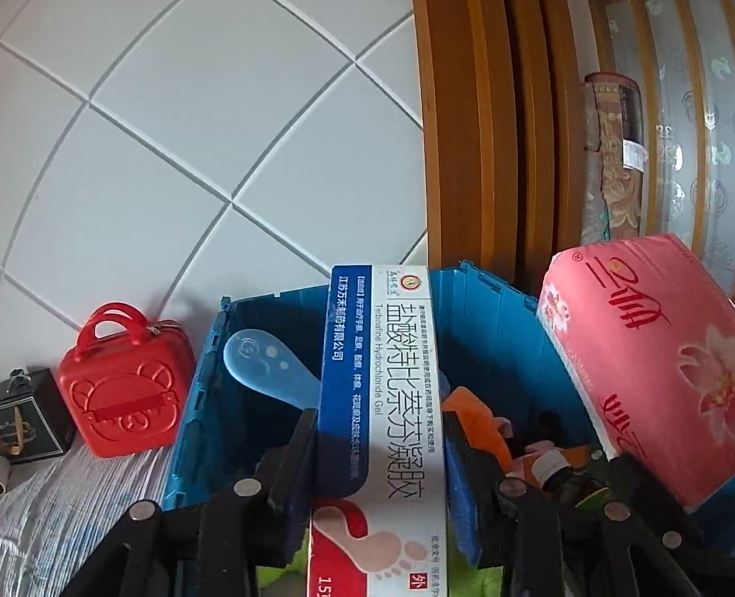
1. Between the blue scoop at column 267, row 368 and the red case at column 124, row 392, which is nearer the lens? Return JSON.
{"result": "blue scoop"}
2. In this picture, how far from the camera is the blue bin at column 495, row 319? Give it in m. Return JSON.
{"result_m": 0.465}
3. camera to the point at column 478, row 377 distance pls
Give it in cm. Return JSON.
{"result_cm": 51.4}
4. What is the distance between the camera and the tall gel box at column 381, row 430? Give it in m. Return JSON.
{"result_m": 0.092}
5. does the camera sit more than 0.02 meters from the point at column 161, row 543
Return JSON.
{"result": true}
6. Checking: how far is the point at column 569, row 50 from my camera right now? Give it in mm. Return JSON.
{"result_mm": 671}
